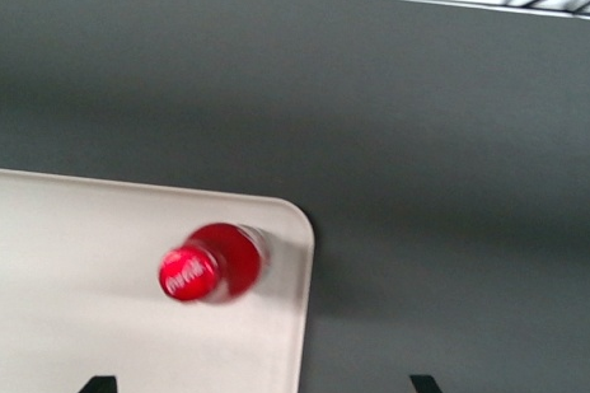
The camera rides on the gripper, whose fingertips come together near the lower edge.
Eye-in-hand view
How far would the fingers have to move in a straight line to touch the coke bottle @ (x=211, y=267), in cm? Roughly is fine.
9 centimeters.

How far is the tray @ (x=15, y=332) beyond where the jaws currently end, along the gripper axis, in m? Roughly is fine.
0.25 meters.

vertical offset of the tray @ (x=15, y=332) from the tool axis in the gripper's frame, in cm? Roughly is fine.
8 centimeters down.

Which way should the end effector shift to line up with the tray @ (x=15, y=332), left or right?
Left.

